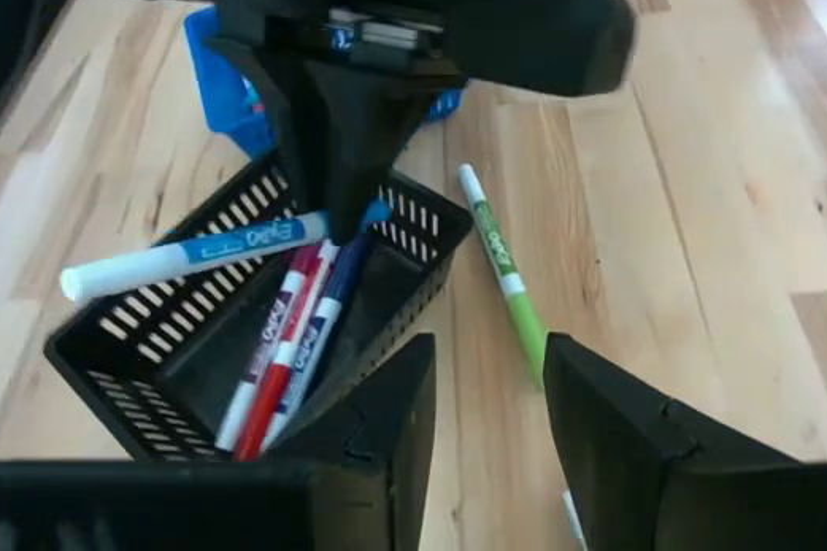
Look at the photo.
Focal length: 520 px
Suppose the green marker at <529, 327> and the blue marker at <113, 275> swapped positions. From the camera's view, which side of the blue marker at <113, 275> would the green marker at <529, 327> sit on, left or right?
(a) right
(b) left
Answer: (b)
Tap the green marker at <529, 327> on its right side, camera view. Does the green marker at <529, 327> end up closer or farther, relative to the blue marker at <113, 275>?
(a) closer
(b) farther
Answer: (a)
